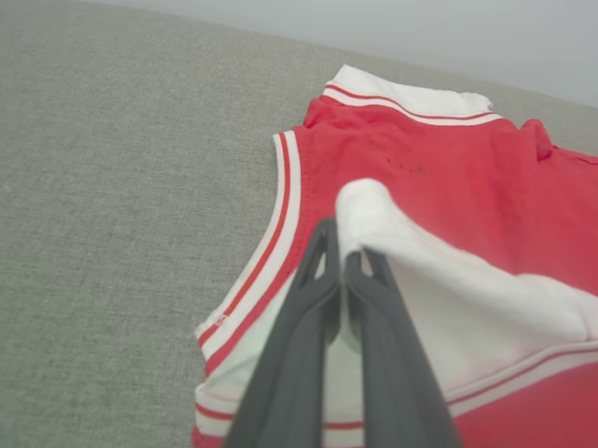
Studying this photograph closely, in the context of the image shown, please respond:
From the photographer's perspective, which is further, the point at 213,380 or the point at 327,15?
the point at 327,15

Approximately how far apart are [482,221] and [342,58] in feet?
0.793

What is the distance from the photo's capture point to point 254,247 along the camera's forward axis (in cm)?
22.5

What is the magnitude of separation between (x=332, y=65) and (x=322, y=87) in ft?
0.170

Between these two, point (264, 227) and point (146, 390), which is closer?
point (146, 390)

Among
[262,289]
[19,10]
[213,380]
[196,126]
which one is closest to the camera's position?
[213,380]

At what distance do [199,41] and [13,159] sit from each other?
0.197 metres

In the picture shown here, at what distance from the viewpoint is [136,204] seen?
0.236 meters

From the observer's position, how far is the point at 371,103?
0.988 ft

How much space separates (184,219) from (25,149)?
0.113 meters

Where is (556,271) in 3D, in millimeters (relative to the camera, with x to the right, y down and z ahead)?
(167, 32, 226)

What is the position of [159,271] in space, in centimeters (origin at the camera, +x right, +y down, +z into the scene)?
(-7.1, 2.4, 21.3)

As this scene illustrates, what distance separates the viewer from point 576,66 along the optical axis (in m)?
0.545

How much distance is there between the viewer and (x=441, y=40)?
21.56 inches

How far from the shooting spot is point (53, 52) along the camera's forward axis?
0.331 metres

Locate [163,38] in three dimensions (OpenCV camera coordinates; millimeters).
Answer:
(-126, -174, 366)

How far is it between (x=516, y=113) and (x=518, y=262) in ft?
0.698

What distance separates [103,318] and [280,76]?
0.243 m

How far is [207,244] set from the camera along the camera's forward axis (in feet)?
0.733

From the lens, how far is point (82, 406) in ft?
0.574

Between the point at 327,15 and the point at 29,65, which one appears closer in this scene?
the point at 29,65

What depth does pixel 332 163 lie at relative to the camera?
25.8 cm

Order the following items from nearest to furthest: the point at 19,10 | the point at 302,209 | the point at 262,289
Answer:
the point at 262,289 → the point at 302,209 → the point at 19,10
